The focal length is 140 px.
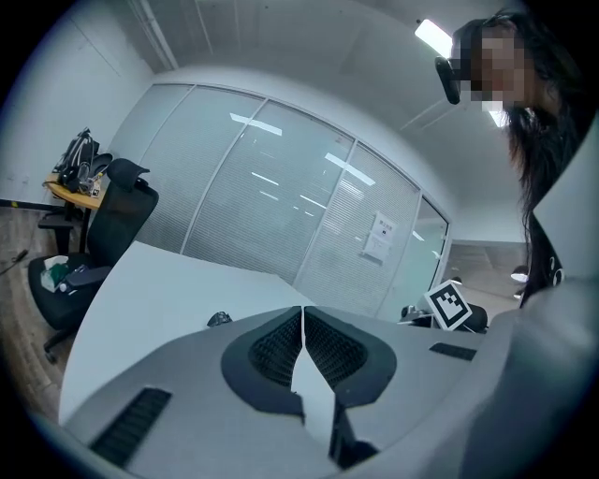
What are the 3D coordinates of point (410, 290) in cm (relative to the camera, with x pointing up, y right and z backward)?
(-69.8, 145.9, -154.1)

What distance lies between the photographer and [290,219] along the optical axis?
1208mm

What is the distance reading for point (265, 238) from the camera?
117.4cm

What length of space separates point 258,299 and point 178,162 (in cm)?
143.3

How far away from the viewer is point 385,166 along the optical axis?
4.493ft

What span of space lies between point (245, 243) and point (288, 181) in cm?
66.1

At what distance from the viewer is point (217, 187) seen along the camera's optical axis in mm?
1079

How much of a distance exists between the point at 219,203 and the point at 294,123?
41.89 inches

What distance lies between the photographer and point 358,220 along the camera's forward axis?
1326 mm

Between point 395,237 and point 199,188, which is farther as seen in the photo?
point 395,237

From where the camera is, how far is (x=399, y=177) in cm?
141.1

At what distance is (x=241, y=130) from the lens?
3.558 feet

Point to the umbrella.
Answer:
[218, 320]

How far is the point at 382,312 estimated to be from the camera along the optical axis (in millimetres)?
1452

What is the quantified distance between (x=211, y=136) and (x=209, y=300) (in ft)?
4.719

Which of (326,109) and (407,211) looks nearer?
(326,109)

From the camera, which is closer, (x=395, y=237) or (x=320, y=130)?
(x=320, y=130)

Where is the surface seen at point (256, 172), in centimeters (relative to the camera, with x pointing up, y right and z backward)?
(57.5, -38.3, -113.7)
